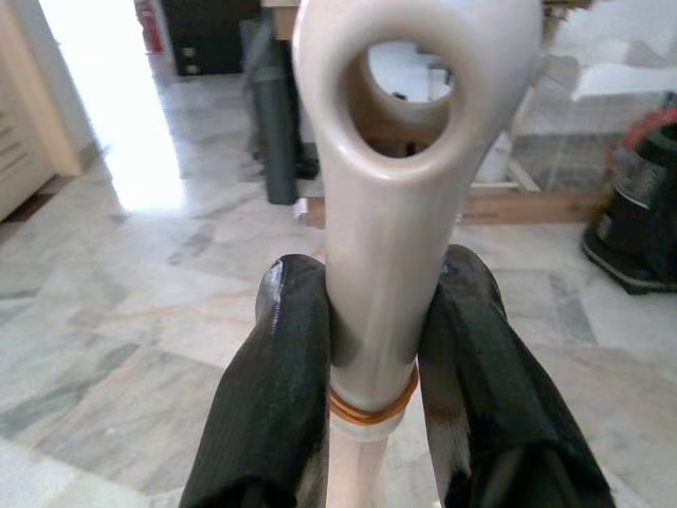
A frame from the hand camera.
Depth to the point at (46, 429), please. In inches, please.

35.7 in

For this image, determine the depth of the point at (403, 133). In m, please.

0.068 m

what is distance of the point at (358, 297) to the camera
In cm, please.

7.7 cm

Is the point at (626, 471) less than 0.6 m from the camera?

no

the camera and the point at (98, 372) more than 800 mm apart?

yes

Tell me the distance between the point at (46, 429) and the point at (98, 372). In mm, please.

154 mm

